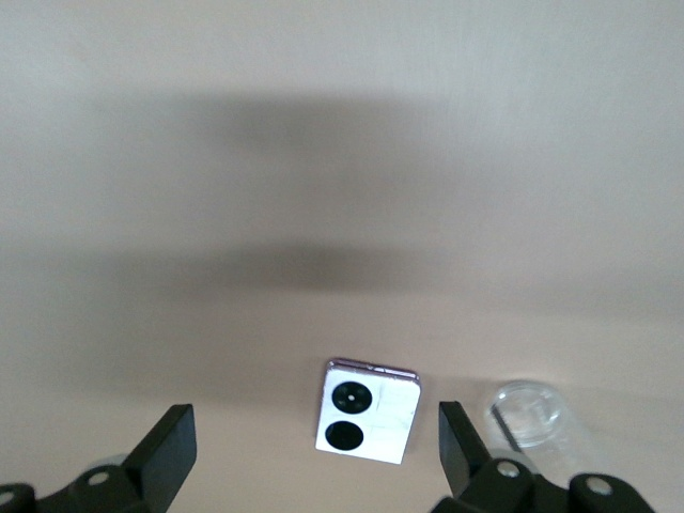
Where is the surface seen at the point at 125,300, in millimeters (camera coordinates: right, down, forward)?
(-174, 34, 326)

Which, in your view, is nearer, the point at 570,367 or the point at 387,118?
the point at 387,118

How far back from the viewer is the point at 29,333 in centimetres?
34.7

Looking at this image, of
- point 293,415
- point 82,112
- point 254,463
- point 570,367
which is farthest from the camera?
point 254,463

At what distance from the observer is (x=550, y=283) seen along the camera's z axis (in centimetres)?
28.8

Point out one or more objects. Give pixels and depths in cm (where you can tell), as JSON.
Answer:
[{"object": "phone", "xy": [369, 412], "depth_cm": 33.2}, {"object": "clear cup", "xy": [529, 418]}]

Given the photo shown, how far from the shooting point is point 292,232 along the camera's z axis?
0.29m

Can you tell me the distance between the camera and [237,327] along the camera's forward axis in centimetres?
32.6

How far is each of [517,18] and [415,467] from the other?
1.137 feet

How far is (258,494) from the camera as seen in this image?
15.36 inches

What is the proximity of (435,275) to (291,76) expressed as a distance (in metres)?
0.16

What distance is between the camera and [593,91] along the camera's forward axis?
242 millimetres

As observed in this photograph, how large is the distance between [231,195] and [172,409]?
0.576ft

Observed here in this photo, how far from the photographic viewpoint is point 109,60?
26.2cm

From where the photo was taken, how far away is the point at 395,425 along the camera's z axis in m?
0.34

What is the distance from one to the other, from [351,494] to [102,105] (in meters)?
0.38

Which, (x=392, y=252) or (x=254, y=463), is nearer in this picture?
(x=392, y=252)

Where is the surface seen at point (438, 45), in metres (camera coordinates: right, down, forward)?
(0.055, -0.125, 0.241)
